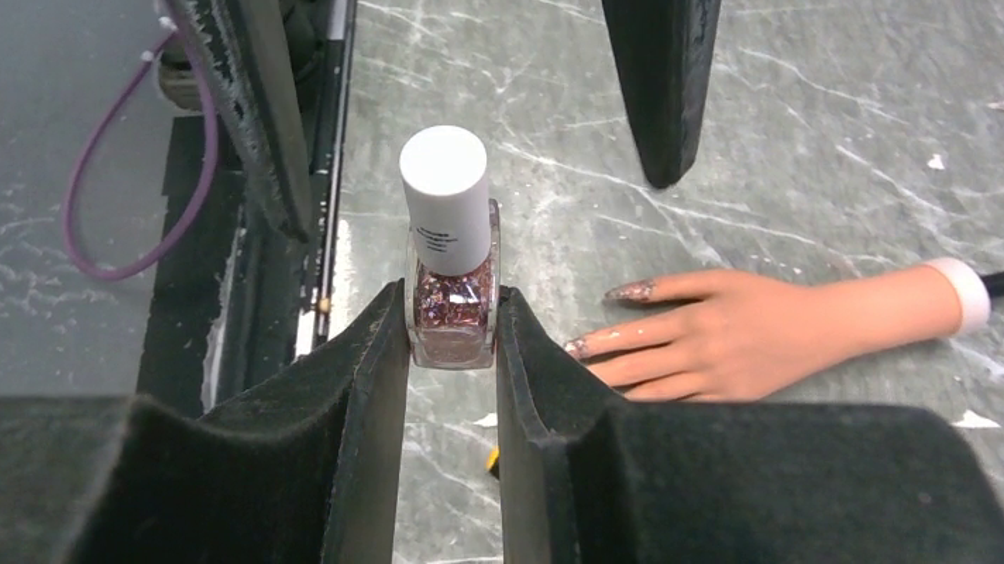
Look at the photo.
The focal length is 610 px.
Do you know how wide the white cap at <443, 155> is?
1.4 centimeters.
Tell me how far into the scene the bottle sits, measured from the camera.
12.6 centimeters.
